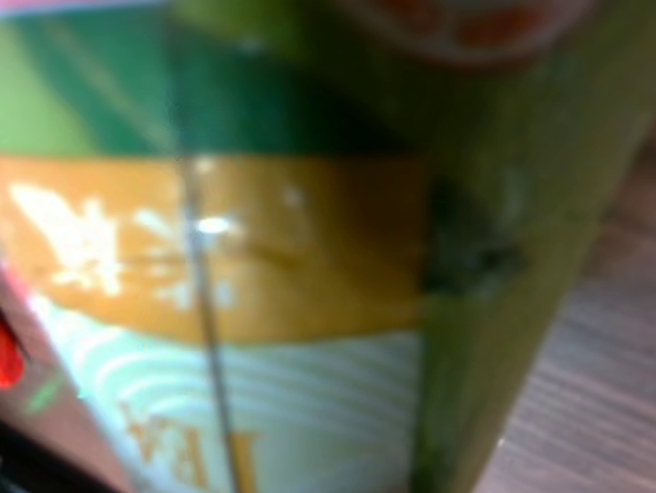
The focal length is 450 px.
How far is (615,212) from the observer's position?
0.226 feet

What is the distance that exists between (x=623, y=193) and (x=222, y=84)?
0.059m

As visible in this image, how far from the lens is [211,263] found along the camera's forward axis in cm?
5.1

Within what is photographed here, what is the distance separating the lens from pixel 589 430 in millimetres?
97

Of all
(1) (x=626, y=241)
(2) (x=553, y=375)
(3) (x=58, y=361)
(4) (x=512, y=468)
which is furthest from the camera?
(3) (x=58, y=361)

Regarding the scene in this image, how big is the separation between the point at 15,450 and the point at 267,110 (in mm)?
390

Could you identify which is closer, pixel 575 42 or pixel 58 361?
pixel 575 42

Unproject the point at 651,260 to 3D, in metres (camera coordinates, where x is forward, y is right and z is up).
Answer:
(0.071, 0.051, -0.002)

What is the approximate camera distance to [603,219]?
0.070 m

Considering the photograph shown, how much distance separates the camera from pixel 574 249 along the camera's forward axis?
0.074 metres

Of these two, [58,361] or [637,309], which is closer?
[637,309]

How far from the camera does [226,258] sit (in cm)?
5.1

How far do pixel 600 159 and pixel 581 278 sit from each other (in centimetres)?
2.3

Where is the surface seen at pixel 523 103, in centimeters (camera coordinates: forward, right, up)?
(5.7, 2.5, 1.8)

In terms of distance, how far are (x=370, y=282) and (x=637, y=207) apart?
4.4 cm

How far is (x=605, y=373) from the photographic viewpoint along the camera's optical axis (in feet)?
0.285

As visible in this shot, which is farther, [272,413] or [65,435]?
[65,435]

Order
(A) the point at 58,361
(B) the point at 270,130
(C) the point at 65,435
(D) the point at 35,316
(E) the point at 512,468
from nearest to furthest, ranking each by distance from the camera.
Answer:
(B) the point at 270,130 → (E) the point at 512,468 → (D) the point at 35,316 → (A) the point at 58,361 → (C) the point at 65,435

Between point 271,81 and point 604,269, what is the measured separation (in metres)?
0.063

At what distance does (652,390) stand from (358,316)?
0.067 metres

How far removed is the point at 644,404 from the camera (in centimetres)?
8.7

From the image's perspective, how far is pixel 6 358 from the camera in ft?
0.676

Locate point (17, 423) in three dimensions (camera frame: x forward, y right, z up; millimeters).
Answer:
(308, -222, -126)
